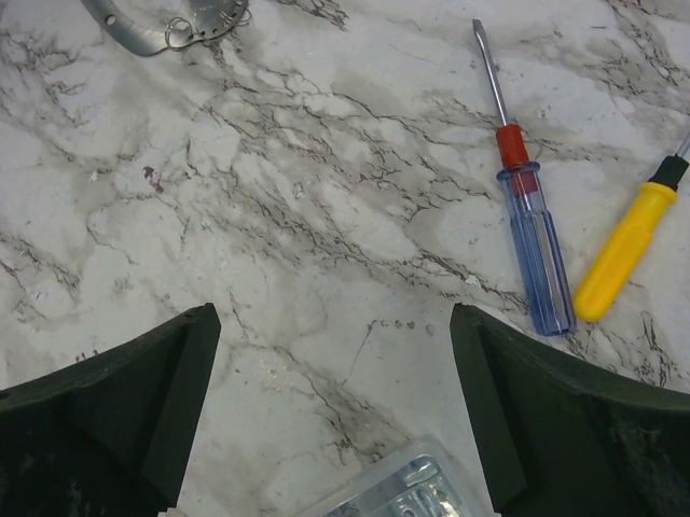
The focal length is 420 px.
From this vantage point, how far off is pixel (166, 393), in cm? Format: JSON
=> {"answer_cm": 10.6}
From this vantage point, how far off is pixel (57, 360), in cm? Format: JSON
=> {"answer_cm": 29.8}
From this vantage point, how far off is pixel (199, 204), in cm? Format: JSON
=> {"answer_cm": 29.1}
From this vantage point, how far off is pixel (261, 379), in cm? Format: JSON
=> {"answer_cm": 26.7}
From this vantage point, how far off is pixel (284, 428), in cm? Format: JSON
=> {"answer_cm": 26.0}
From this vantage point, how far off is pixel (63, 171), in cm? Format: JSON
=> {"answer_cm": 31.8}
